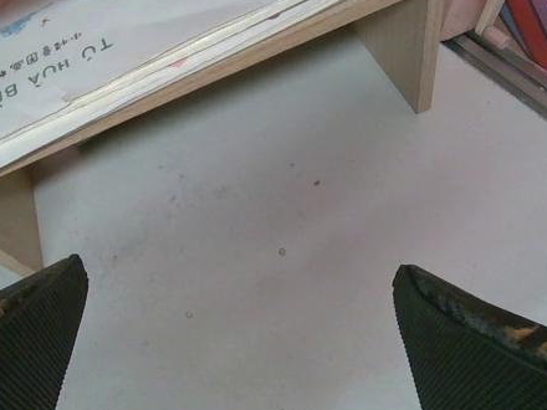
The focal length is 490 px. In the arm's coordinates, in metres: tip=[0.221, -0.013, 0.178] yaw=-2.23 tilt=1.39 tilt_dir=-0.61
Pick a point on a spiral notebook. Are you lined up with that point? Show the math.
Spiral notebook: at (101, 8)
Going straight down, the gripper lands at: (309, 383)
Gap right in the image ≈ -0.097 m
Gap up in the image ≈ 0.191 m
Image right, in the arm's axes = (cos(yaw), sin(yaw)) = (cos(-2.23), sin(-2.23)) = (-0.612, -0.790)
Image up, in the arm's axes = (-sin(yaw), cos(yaw)) = (0.790, -0.612)
Move = gap right × image right + gap up × image up = -0.097 × (-0.612, -0.790) + 0.191 × (0.790, -0.612) = (0.210, -0.040) m
New position = tip + move = (0.221, -0.013) + (0.210, -0.040) = (0.431, -0.053) m
Length of the move = √(0.210² + (-0.040)²) = 0.214 m
Lined up (within 0.02 m)? 0.214 ≥ 0.02, so no
